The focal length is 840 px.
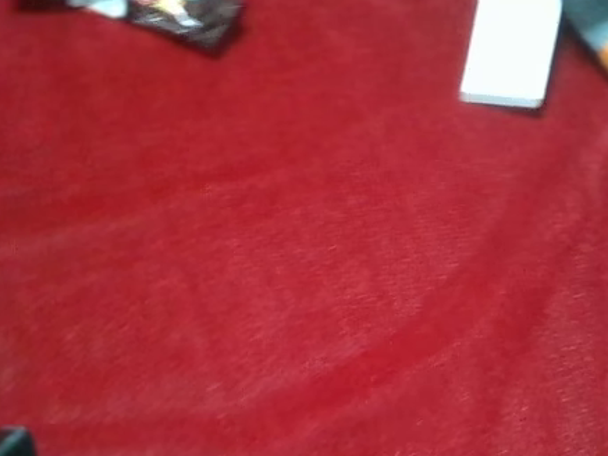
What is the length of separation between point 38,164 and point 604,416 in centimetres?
27.0

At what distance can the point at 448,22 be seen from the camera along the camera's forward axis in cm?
42.6

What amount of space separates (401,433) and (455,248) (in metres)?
0.089

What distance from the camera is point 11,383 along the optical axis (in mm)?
344

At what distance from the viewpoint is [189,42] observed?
40.6cm

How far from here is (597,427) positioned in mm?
356

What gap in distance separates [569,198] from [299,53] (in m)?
0.147

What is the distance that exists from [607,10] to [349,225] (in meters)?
0.174

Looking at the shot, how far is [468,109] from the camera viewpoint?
0.412 m

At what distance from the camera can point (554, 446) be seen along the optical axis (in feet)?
1.151

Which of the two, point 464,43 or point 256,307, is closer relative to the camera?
point 256,307

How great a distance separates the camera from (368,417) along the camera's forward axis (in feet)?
1.140

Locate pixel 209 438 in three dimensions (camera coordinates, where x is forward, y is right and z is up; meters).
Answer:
(0.340, -0.038, -0.085)

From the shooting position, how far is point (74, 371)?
0.347m

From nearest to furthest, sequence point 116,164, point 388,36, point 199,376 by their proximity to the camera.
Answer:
point 199,376 → point 116,164 → point 388,36

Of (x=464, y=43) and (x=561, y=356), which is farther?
(x=464, y=43)

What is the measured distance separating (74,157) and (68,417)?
0.115m

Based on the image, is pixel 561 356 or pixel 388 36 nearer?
pixel 561 356

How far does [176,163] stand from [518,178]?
0.528 ft

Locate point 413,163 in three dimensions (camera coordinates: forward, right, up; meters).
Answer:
(0.394, 0.051, 0.030)

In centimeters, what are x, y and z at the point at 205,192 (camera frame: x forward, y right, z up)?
(38.0, -4.4, 1.6)

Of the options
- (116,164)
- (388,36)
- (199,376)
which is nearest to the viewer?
(199,376)

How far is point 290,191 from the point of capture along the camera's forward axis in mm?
383
